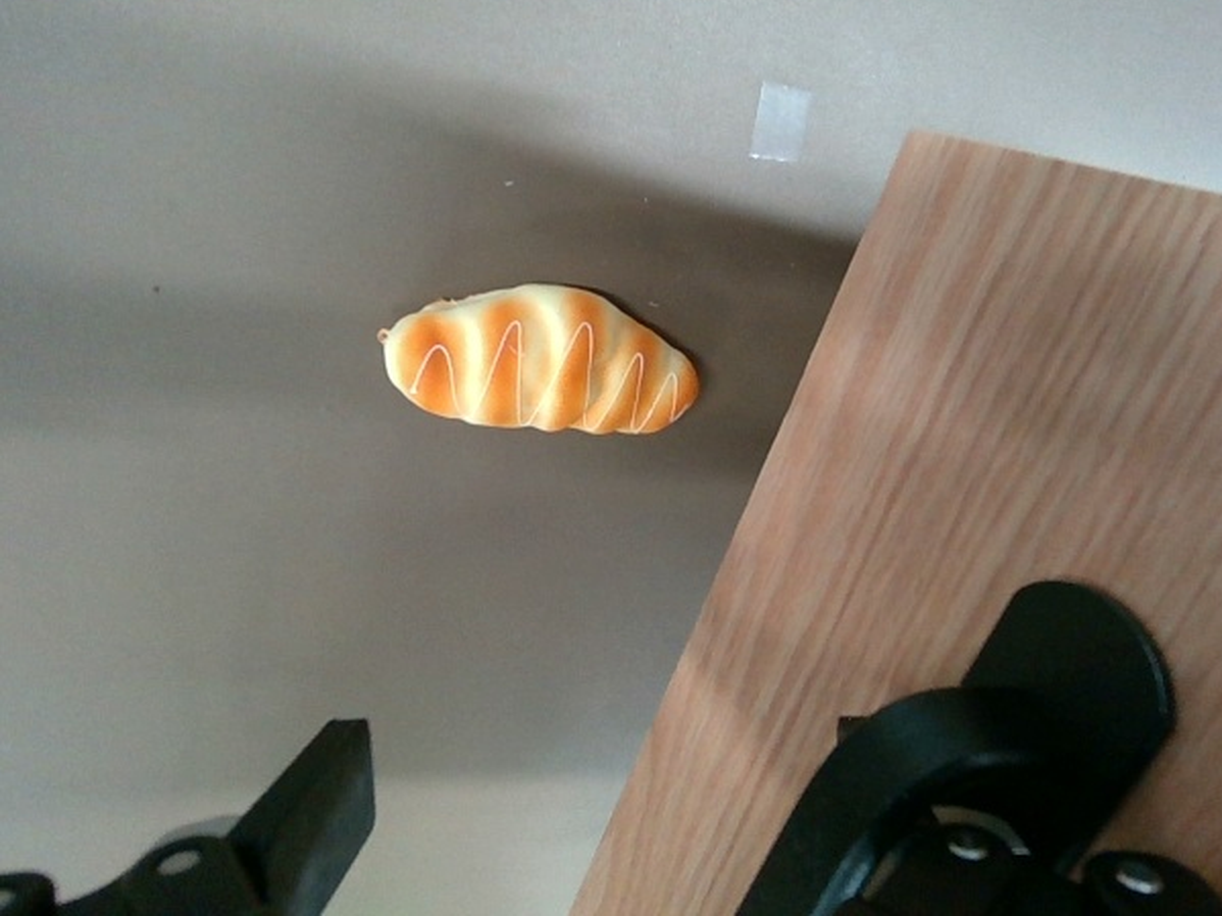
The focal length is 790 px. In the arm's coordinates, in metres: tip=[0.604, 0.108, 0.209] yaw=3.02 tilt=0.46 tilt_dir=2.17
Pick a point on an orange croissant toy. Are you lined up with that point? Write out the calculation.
Orange croissant toy: at (541, 362)
Spot straight below the gripper: (484, 367)
Error right in the picture ≈ 0.022 m
Error up in the picture ≈ 0.000 m
Picture right, in the arm's axes = (cos(yaw), sin(yaw)) = (cos(3.02), sin(3.02)) = (-0.993, 0.121)
Picture up, in the arm's axes = (-sin(yaw), cos(yaw)) = (-0.121, -0.993)
Move = error right × picture right + error up × picture up = 0.022 × (-0.993, 0.121) + 0.000 × (-0.121, -0.993) = (-0.022, 0.003) m
Goal = tip + move = (0.604, 0.108) + (-0.022, 0.003) = (0.582, 0.111) m
Distance to move = √((-0.022)² + 0.003²) = 0.022 m
Lined up (within 0.02 m)? 0.022 ≥ 0.02, so no
